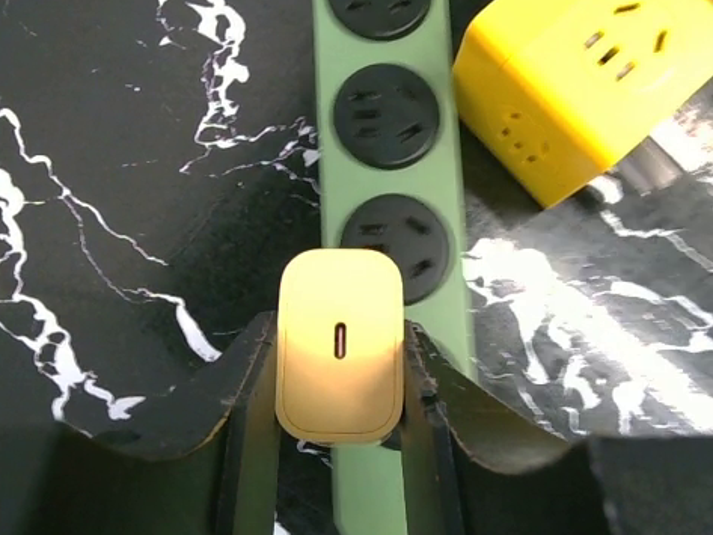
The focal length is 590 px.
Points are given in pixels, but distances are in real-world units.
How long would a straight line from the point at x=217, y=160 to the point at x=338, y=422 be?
~133 millimeters.
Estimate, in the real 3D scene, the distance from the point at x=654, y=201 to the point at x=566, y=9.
~89 millimeters.
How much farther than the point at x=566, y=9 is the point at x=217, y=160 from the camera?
~56 millimeters.
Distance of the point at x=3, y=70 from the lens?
~228 millimeters.
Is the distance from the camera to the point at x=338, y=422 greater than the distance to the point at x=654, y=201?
No.
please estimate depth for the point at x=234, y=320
~216 millimeters.
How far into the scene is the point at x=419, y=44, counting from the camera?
~197 millimeters.
